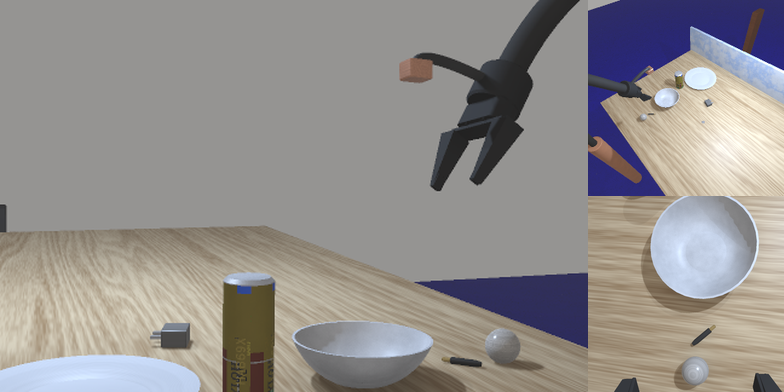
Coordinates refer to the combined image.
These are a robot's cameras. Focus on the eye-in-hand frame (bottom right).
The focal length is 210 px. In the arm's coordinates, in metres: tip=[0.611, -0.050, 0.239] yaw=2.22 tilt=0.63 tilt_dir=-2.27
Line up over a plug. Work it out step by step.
Plug: at (703, 335)
Where the gripper would land, going straight down: (716, 332)
Gap right in the picture ≈ -0.020 m
Gap up in the picture ≈ -0.002 m
Picture right, in the arm's axes = (cos(yaw), sin(yaw)) = (cos(2.22), sin(2.22)) = (-0.605, 0.797)
Picture up, in the arm's axes = (-sin(yaw), cos(yaw)) = (-0.797, -0.605)
Move = gap right × picture right + gap up × picture up = -0.020 × (-0.605, 0.797) + (-0.002) × (-0.797, -0.605) = (0.014, -0.015) m
New position = tip + move = (0.611, -0.050) + (0.014, -0.015) = (0.625, -0.065) m
Length of the move = √(0.014² + (-0.015)²) = 0.021 m
Lined up to begin with (within 0.02 m)? 0.021 ≥ 0.02, so no
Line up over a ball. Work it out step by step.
Ball: at (695, 370)
Where the gripper would land, going straight down: (716, 332)
Gap right in the picture ≈ -0.030 m
Gap up in the picture ≈ -0.050 m
Picture right, in the arm's axes = (cos(yaw), sin(yaw)) = (cos(2.22), sin(2.22)) = (-0.605, 0.797)
Picture up, in the arm's axes = (-sin(yaw), cos(yaw)) = (-0.797, -0.605)
Move = gap right × picture right + gap up × picture up = -0.030 × (-0.605, 0.797) + (-0.050) × (-0.797, -0.605) = (0.058, 0.006) m
New position = tip + move = (0.611, -0.050) + (0.058, 0.006) = (0.669, -0.044) m
Length of the move = √(0.058² + 0.006²) = 0.058 m
Lined up to begin with (within 0.02 m)? 0.058 ≥ 0.02, so no
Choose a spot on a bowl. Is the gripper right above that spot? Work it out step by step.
Bowl: at (704, 245)
Where the gripper would land, going straight down: (716, 332)
Gap right in the picture ≈ -0.015 m
Gap up in the picture ≈ 0.148 m
Picture right, in the arm's axes = (cos(yaw), sin(yaw)) = (cos(2.22), sin(2.22)) = (-0.605, 0.797)
Picture up, in the arm's axes = (-sin(yaw), cos(yaw)) = (-0.797, -0.605)
Move = gap right × picture right + gap up × picture up = -0.015 × (-0.605, 0.797) + 0.148 × (-0.797, -0.605) = (-0.109, -0.101) m
New position = tip + move = (0.611, -0.050) + (-0.109, -0.101) = (0.502, -0.151) m
Length of the move = √((-0.109)² + (-0.101)²) = 0.149 m
Lined up (within 0.02 m)? 0.149 ≥ 0.02, so no
